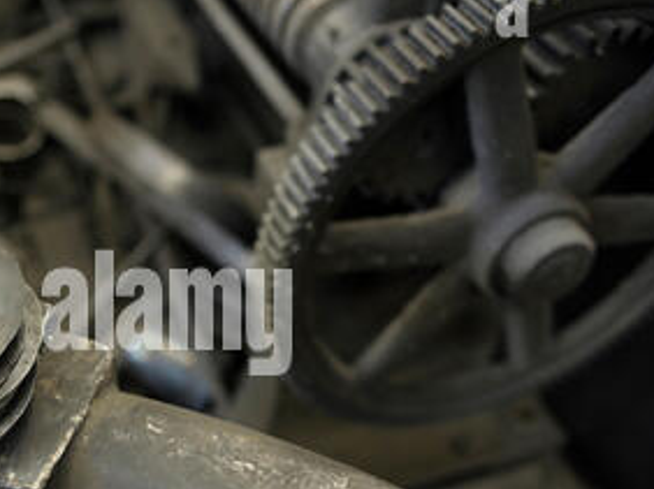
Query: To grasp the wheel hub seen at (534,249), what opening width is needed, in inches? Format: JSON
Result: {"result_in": 3.3}
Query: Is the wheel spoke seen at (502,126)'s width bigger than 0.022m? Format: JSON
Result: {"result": true}
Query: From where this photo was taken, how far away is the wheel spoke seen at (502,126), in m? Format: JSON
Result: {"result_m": 0.736}
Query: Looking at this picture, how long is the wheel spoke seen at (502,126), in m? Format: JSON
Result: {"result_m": 0.095}
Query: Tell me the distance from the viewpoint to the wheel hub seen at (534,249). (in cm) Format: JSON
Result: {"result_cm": 76.9}
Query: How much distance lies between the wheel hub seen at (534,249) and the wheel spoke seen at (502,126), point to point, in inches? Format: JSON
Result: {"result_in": 3.6}
